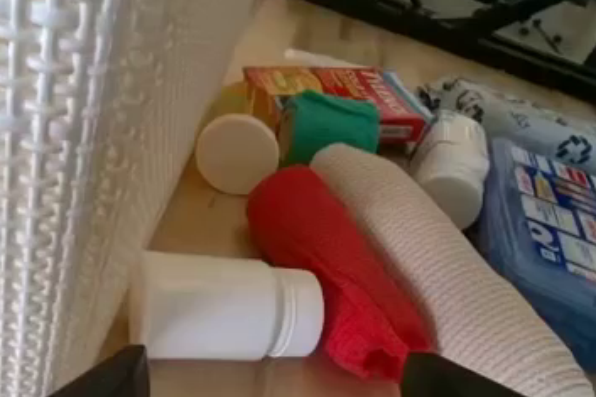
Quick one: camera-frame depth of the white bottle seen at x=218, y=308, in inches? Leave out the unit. 7.9
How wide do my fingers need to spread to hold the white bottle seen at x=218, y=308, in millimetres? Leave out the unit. 38
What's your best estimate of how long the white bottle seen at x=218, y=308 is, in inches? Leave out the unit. 2.9
